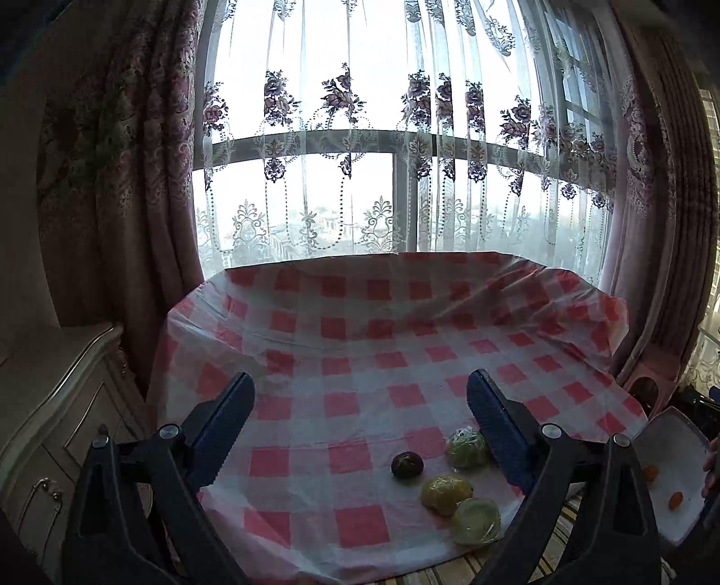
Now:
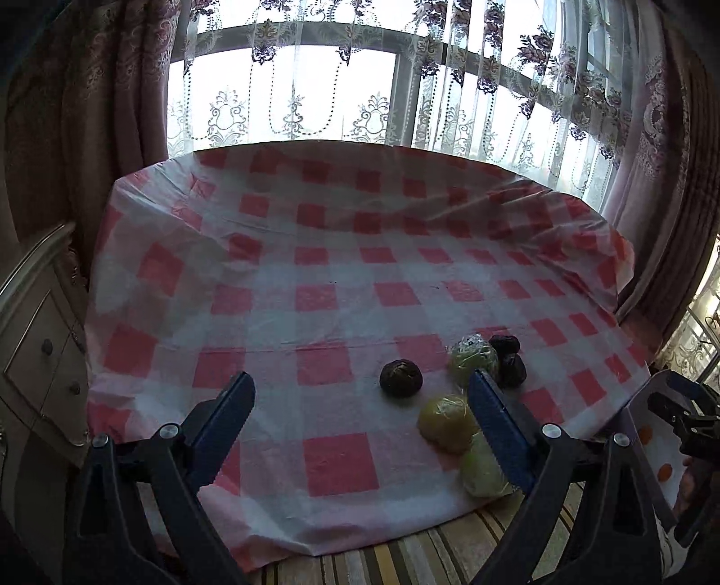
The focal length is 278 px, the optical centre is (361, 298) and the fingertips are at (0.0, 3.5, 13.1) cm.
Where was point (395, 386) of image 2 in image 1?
[402, 472]
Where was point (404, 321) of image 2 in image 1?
[412, 419]
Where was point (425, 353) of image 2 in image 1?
[429, 443]
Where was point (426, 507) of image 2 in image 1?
[425, 553]
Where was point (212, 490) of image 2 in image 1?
[268, 544]
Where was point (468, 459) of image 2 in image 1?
[455, 520]
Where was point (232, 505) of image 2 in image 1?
[285, 554]
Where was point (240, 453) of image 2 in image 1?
[289, 520]
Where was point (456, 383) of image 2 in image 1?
[451, 465]
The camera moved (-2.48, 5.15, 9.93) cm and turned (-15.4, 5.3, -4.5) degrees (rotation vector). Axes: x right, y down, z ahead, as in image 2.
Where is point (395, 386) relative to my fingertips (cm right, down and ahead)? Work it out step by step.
Same point in image 1: (402, 472)
Lens distortion: too large to triangulate
Estimated depth ≈ 25.5 cm
Right of the camera ≈ 3.3 cm
Down from the camera ≈ 8.4 cm
Offset = (right, down, depth) - fingertips = (3.3, 8.4, 25.5) - (0.0, 3.5, 13.1) = (3.3, 4.9, 12.4) cm
If I closed now, would that point be between the fingertips? no
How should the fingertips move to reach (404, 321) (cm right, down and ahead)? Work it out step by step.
Same point in image 1: (412, 419)
Lens distortion: too large to triangulate
Estimated depth ≈ 35.1 cm
Right of the camera = (x - centre x) × depth / focal length = (404 - 361) × 35.1 / 278 = 5.4 cm
Down from the camera = (y - centre y) × depth / focal length = (321 - 298) × 35.1 / 278 = 2.9 cm
Offset = (right, down, depth) - fingertips = (5.4, 2.9, 35.1) - (0.0, 3.5, 13.1) = (5.4, -0.6, 22.0) cm
If I closed now, would that point be between the fingertips? no
